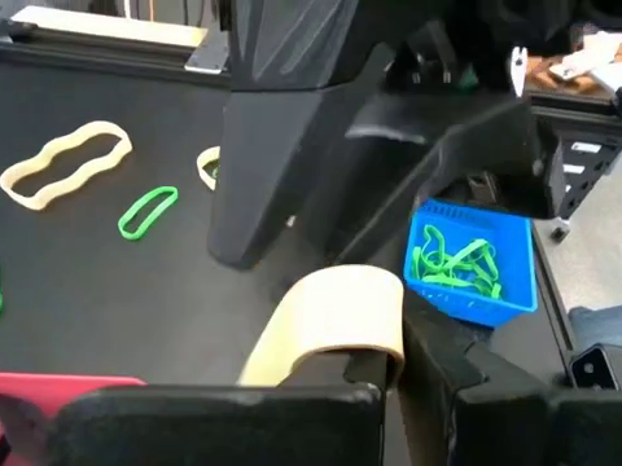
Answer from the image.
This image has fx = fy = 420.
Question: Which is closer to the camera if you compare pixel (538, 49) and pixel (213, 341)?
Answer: Pixel (538, 49).

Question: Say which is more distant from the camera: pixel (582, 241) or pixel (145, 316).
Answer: Pixel (582, 241).

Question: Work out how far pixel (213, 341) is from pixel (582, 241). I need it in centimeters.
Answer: ~161.2 cm.

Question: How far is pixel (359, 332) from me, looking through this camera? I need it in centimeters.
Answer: ~7.7 cm.

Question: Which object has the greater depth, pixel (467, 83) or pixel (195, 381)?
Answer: Pixel (195, 381).

